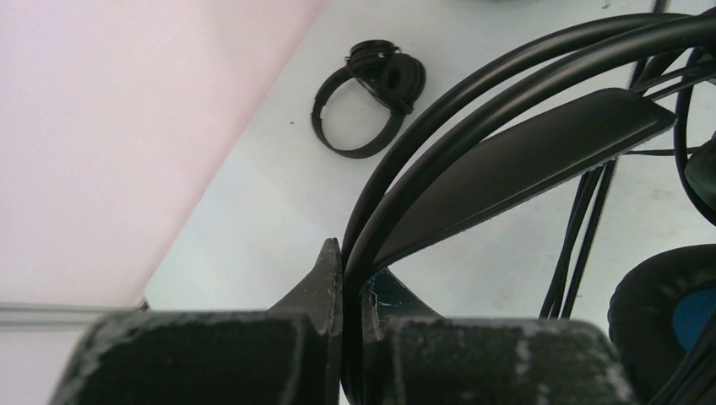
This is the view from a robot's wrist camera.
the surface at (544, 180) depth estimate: 8.6 centimeters
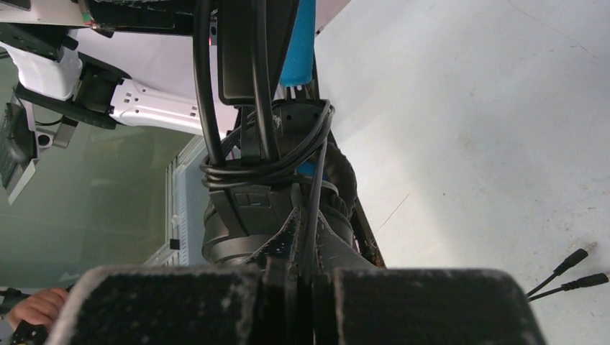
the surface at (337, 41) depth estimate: 60.0 centimeters
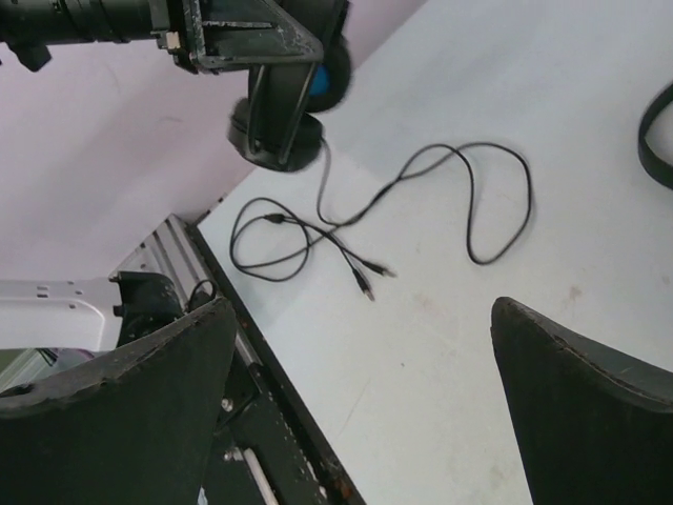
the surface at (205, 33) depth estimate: 29.6 centimeters
